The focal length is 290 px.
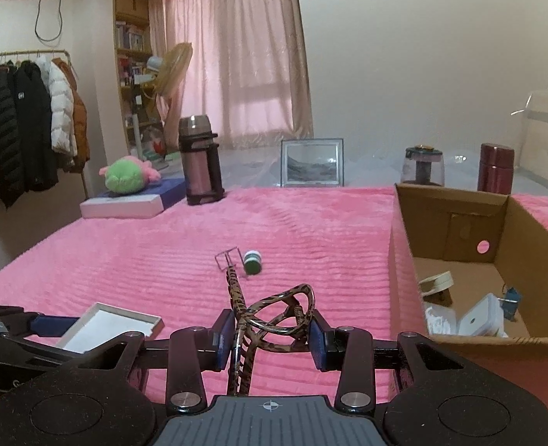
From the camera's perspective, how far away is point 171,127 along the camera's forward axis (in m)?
2.407

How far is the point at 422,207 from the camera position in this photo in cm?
42.3

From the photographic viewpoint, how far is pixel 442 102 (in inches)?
49.42

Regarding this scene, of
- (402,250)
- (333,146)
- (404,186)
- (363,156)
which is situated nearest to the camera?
(402,250)

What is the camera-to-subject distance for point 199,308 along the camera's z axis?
0.409 meters

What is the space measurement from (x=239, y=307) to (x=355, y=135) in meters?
1.456

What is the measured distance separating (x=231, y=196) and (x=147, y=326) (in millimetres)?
741

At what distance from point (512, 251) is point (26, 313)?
60.9cm

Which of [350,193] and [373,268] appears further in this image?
[350,193]

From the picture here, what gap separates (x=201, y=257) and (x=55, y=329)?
0.381 m

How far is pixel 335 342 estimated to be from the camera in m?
0.099

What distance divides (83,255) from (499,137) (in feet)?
6.293

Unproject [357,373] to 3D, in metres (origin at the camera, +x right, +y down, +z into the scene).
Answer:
(0.022, 0.039, 0.067)

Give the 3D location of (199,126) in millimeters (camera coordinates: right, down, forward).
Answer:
(-229, -301, 846)

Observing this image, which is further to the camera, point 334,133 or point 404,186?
point 334,133

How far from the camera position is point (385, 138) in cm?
139.9

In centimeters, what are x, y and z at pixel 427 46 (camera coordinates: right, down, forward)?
(80.3, -94.2, 116.8)

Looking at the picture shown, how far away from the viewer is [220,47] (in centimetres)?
208.5

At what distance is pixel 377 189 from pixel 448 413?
86.4 centimetres

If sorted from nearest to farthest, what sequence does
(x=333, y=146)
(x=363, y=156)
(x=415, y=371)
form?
(x=415, y=371) < (x=333, y=146) < (x=363, y=156)

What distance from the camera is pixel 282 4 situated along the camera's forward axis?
6.036ft

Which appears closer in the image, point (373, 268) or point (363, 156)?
point (373, 268)

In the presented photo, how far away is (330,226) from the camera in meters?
0.619
